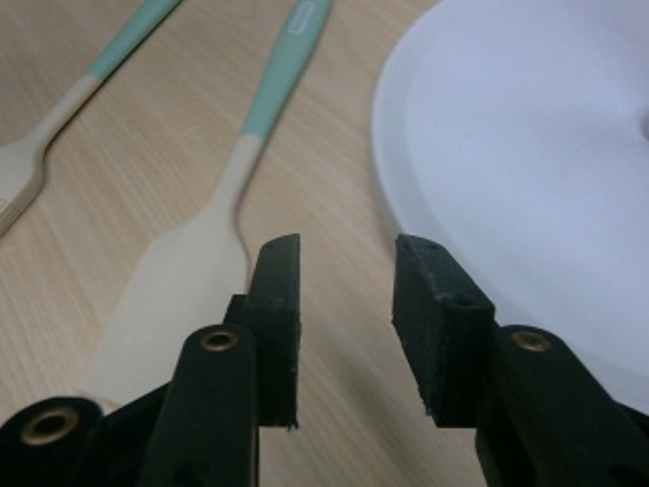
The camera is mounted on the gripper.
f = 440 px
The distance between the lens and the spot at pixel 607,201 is 146 millimetres.
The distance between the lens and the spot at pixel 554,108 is 166 millimetres.
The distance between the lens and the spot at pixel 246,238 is 157 millimetres.
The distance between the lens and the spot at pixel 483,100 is 169 millimetres.
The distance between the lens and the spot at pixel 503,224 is 144 millimetres.
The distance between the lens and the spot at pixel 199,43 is 209 millimetres.
